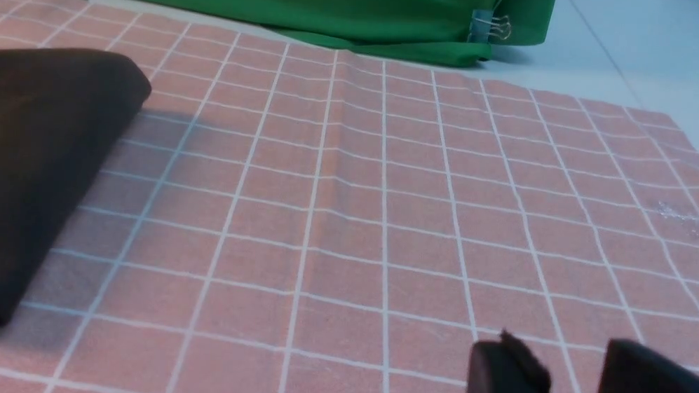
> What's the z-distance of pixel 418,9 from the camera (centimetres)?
65.2
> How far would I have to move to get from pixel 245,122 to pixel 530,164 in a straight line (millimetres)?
232
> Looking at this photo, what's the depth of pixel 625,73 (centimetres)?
76.5
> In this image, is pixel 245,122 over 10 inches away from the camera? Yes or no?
yes
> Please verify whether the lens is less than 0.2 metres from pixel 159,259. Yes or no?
no
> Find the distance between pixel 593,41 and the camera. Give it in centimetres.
84.9
